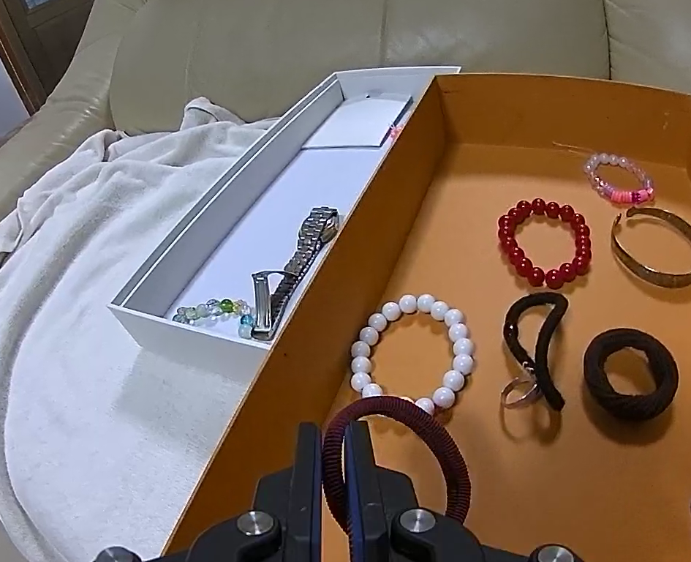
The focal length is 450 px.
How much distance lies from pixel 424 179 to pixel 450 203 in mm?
24

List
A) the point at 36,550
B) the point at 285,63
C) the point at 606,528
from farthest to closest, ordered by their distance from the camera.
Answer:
the point at 285,63 → the point at 36,550 → the point at 606,528

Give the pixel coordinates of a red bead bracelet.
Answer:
(545, 246)

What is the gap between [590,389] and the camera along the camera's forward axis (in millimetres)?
169

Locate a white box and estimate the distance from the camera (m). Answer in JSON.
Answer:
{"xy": [209, 227], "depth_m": 0.308}

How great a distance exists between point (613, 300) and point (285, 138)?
0.948ft

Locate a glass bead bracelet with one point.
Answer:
[213,309]

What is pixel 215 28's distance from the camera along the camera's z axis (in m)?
0.522

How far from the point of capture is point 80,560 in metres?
0.206

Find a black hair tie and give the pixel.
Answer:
[534,337]

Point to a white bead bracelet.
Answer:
(414, 352)

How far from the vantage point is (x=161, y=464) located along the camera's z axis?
8.38 inches

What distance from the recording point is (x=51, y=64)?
2.100 m

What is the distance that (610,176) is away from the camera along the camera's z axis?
26.7cm

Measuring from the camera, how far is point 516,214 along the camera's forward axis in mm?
252

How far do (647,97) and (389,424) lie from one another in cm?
27.4

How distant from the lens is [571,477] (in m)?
0.152

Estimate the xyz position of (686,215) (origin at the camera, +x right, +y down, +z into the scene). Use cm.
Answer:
(22.1, -4.8, 22.8)

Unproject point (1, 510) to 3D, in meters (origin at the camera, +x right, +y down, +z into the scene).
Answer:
(-0.279, 0.180, 0.247)

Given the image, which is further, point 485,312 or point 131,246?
point 131,246

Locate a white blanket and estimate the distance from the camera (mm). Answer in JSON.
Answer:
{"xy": [55, 257], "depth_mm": 358}

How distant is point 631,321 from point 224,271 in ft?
0.814

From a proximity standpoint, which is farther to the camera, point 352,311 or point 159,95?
point 159,95
